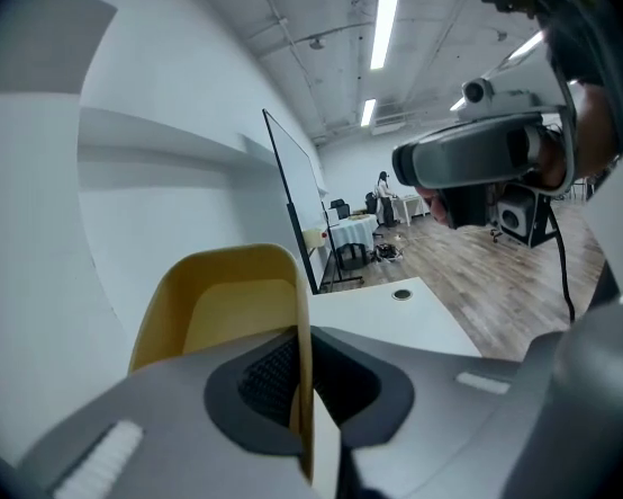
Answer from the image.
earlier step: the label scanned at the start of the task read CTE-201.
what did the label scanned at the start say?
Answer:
it said CTE-201.
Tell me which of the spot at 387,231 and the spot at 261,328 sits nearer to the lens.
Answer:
the spot at 261,328
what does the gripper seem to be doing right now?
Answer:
it seems to be gripping a yellow container by its edge, maybe to move it.
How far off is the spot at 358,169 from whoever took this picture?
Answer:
approx. 332.7 cm
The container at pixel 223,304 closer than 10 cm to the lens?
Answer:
no
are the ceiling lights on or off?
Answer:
they're on
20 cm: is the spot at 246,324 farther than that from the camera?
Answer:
no
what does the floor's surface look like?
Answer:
it has a wood-plank look with a visible grain.
